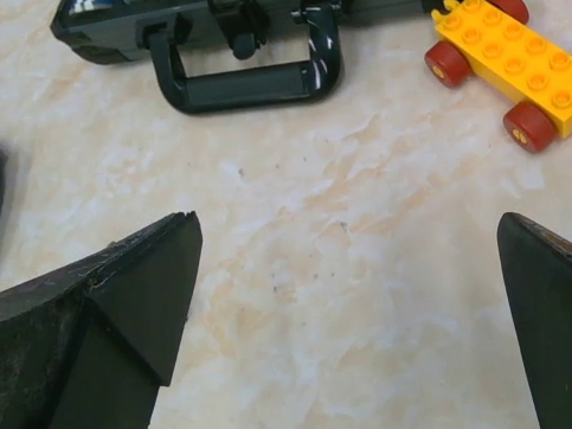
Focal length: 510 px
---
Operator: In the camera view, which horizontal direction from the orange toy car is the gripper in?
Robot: left
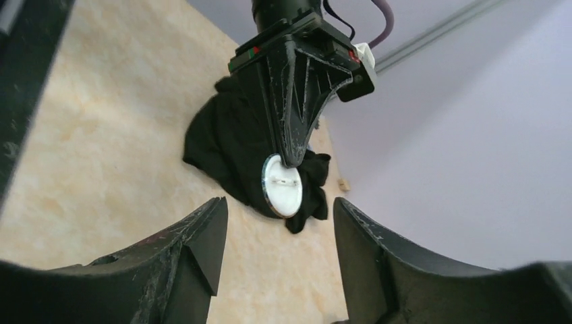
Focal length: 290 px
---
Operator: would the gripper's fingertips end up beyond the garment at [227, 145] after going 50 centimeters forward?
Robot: yes
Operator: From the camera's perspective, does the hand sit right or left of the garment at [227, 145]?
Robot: right
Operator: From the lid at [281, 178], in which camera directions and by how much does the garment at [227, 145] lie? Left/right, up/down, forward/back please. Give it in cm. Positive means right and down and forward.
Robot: [-8.7, -3.8, 25.8]
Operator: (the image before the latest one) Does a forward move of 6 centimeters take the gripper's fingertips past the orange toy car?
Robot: no
